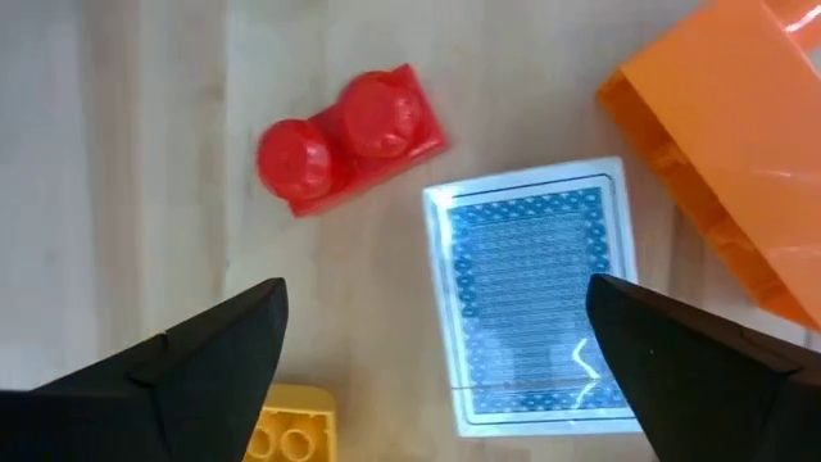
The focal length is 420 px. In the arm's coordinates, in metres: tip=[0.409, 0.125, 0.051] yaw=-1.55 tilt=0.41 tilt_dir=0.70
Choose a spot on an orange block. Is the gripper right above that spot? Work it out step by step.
Orange block: at (731, 153)
Where the gripper would land: (467, 279)
Gap right in the image ~ 0.074 m
Gap up in the image ~ 0.039 m
Image right, in the arm's axes = (cos(yaw), sin(yaw)) = (cos(-1.55), sin(-1.55)) = (0.021, -1.000)
Image up, in the arm's axes = (-sin(yaw), cos(yaw)) = (1.000, 0.021)
Move = gap right * image right + gap up * image up = 0.074 * (0.021, -1.000) + 0.039 * (1.000, 0.021) = (0.041, -0.073) m
Target = tip + move = (0.409, 0.125) + (0.041, -0.073) = (0.450, 0.052) m
Length of the move = sqrt(0.041**2 + (-0.073)**2) = 0.084 m
Lined up (within 0.02 m)? 0.084 >= 0.02, so no
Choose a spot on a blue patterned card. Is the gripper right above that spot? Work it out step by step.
Blue patterned card: at (539, 302)
Where the gripper would land: (467, 279)
Gap right in the image ~ 0.024 m
Gap up in the image ~ -0.006 m
Image right, in the arm's axes = (cos(yaw), sin(yaw)) = (cos(-1.55), sin(-1.55)) = (0.021, -1.000)
Image up, in the arm's axes = (-sin(yaw), cos(yaw)) = (1.000, 0.021)
Move = gap right * image right + gap up * image up = 0.024 * (0.021, -1.000) + (-0.006) * (1.000, 0.021) = (-0.005, -0.024) m
Target = tip + move = (0.409, 0.125) + (-0.005, -0.024) = (0.404, 0.101) m
Length of the move = sqrt((-0.005)**2 + (-0.024)**2) = 0.025 m
Lined up (within 0.02 m)? 0.025 >= 0.02, so no
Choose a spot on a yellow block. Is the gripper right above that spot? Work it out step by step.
Yellow block: at (289, 435)
Where the gripper would land: (467, 279)
Gap right in the image ~ -0.067 m
Gap up in the image ~ -0.063 m
Image right, in the arm's axes = (cos(yaw), sin(yaw)) = (cos(-1.55), sin(-1.55)) = (0.021, -1.000)
Image up, in the arm's axes = (-sin(yaw), cos(yaw)) = (1.000, 0.021)
Move = gap right * image right + gap up * image up = -0.067 * (0.021, -1.000) + (-0.063) * (1.000, 0.021) = (-0.064, 0.066) m
Target = tip + move = (0.409, 0.125) + (-0.064, 0.066) = (0.345, 0.191) m
Length of the move = sqrt((-0.064)**2 + 0.066**2) = 0.092 m
Lined up (within 0.02 m)? 0.092 >= 0.02, so no
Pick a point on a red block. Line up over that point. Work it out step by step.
Red block: at (349, 135)
Where the gripper would land: (467, 279)
Gap right in the image ~ -0.034 m
Gap up in the image ~ 0.047 m
Image right, in the arm's axes = (cos(yaw), sin(yaw)) = (cos(-1.55), sin(-1.55)) = (0.021, -1.000)
Image up, in the arm's axes = (-sin(yaw), cos(yaw)) = (1.000, 0.021)
Move = gap right * image right + gap up * image up = -0.034 * (0.021, -1.000) + 0.047 * (1.000, 0.021) = (0.046, 0.035) m
Target = tip + move = (0.409, 0.125) + (0.046, 0.035) = (0.455, 0.160) m
Length of the move = sqrt(0.046**2 + 0.035**2) = 0.058 m
Lined up before moving (within 0.02 m)? 0.058 >= 0.02, so no
